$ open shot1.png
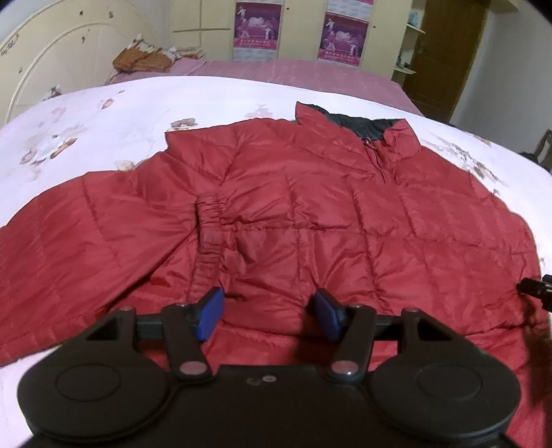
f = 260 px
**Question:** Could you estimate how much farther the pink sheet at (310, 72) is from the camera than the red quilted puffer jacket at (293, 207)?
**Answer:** 111.9 cm

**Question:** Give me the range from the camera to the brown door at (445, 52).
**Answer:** 179.5 cm

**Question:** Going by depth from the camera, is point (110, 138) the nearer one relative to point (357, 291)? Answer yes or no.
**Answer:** No

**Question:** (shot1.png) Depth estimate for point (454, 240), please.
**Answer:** 20.4 cm

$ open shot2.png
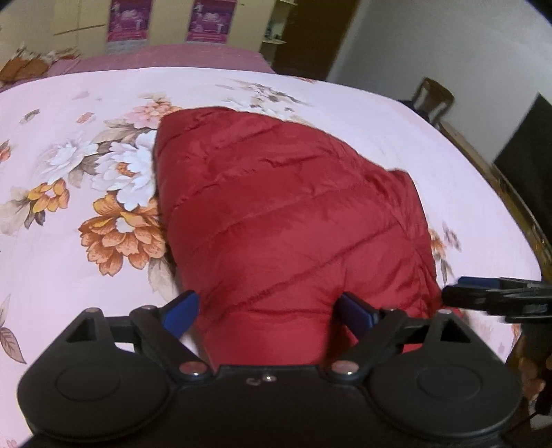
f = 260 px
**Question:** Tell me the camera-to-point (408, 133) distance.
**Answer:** 62.5 cm

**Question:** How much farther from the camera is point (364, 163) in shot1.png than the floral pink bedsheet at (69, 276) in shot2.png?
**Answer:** 9.5 cm

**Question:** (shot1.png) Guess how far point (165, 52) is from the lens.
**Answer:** 126.5 cm

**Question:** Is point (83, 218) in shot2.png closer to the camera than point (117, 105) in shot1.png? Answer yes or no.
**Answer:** Yes

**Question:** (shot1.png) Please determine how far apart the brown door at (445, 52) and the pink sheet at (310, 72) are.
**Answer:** 203.7 cm

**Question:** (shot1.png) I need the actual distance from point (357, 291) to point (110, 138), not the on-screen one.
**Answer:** 34.0 cm

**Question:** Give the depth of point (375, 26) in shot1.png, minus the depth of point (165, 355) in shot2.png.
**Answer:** 145.1 cm

